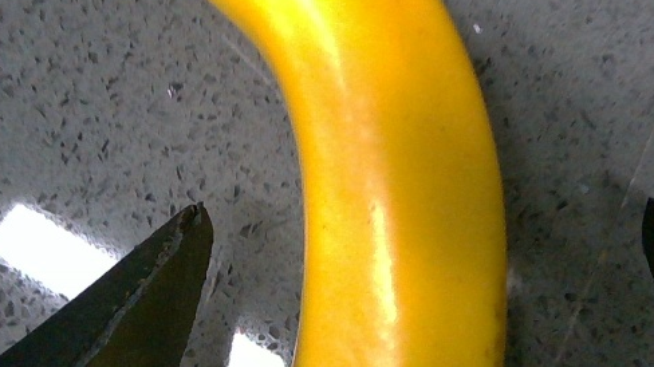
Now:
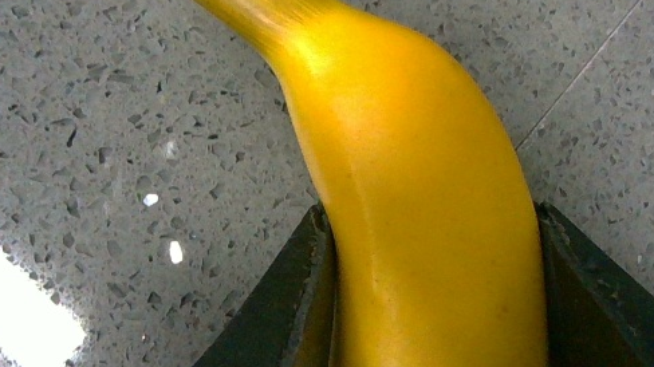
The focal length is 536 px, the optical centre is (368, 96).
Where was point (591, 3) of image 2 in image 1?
out of view
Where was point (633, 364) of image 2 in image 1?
on the gripper
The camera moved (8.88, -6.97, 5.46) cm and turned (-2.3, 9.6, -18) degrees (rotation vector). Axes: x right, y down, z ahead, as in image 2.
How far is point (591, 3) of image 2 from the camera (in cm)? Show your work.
Same point in image 1: out of view, so can't triangulate
Depth by eye: about 14.5 cm
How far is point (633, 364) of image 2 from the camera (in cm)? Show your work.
Same point in image 1: it moves with the camera, so can't triangulate
Depth by eye: about 6.3 cm
